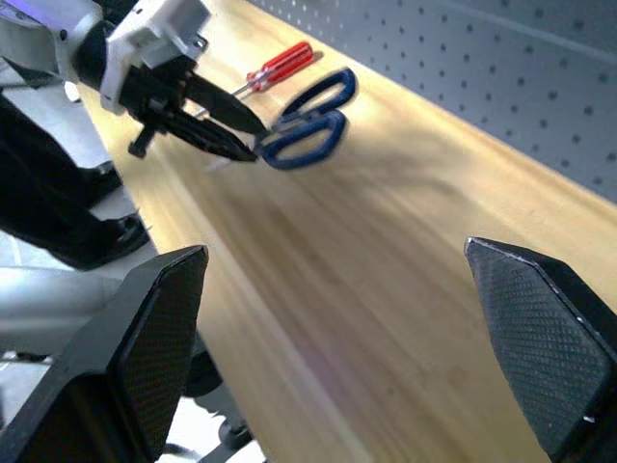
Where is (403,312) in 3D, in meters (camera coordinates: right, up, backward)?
(0.068, -0.056, -0.257)

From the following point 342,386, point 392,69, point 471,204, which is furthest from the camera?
point 392,69

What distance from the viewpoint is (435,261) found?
0.271 metres

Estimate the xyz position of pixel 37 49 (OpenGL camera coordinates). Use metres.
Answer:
(-0.193, 0.131, -0.272)

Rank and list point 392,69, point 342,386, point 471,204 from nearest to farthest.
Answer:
point 342,386 < point 471,204 < point 392,69

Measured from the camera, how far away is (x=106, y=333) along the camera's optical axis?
6.4 cm

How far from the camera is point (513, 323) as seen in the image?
0.081m

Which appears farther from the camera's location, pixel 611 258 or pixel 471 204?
pixel 471 204

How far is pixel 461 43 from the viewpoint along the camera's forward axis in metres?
0.309

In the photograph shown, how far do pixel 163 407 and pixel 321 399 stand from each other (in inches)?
7.37

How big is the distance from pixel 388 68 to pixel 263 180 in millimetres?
187

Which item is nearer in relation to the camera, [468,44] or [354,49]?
[468,44]

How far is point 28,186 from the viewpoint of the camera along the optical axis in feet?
3.082

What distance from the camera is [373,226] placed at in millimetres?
303

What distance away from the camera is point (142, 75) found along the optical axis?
26.3cm

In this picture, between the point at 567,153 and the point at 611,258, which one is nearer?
the point at 611,258

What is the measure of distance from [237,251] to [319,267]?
0.075 m

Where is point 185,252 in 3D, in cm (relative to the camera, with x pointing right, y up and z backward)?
(-2.9, -0.6, -9.5)

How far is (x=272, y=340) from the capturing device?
0.270 m

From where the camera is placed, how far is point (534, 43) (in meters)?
0.254

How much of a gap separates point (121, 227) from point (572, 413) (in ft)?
4.287

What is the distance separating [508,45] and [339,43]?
0.234m

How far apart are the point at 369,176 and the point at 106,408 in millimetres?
296
